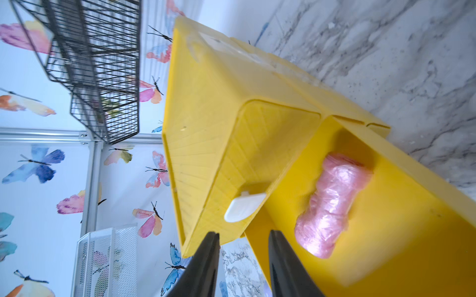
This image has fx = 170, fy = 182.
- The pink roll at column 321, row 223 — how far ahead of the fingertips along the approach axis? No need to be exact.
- 0.06 metres
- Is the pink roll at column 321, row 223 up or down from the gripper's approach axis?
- Down
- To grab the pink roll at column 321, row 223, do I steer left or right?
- Right
